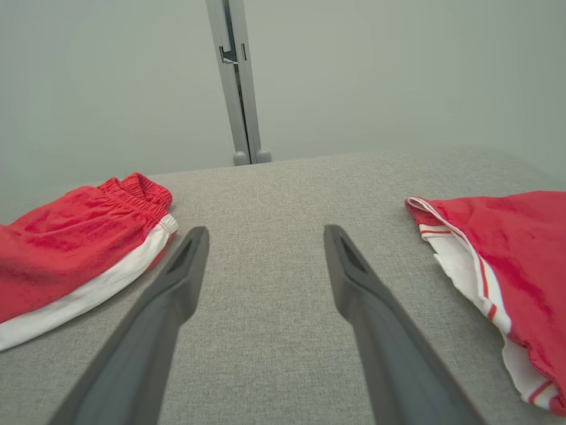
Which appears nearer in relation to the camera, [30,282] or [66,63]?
[30,282]

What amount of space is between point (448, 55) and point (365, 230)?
61.0cm

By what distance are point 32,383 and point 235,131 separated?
0.689m

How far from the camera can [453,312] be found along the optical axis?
0.775 ft

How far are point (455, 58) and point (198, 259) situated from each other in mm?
825

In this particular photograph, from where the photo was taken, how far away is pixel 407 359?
0.064 meters

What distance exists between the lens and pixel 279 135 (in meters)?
0.796

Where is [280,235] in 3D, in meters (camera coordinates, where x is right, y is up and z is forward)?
(-0.004, -0.025, 0.313)

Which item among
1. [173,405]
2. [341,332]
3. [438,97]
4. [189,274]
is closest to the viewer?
[189,274]

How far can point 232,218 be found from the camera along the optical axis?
342 mm

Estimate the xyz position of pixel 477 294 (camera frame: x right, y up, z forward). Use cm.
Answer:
(14.2, -6.1, 22.4)

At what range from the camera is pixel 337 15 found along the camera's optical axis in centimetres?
63.6

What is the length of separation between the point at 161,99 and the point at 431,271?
723 mm

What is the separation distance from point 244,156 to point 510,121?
0.702m

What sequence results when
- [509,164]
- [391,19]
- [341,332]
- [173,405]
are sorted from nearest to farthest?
[173,405], [341,332], [509,164], [391,19]

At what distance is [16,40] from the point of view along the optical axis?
24.09 inches

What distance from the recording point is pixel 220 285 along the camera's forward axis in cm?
26.4

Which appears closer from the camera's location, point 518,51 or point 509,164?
point 509,164

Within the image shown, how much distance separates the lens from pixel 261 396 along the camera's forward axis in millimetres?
195

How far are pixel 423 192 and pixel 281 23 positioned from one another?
1.673 feet

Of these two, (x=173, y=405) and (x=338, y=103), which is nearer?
(x=173, y=405)

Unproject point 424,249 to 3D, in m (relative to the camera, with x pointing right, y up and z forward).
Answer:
(0.133, -0.036, 0.288)

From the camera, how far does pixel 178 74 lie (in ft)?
2.255
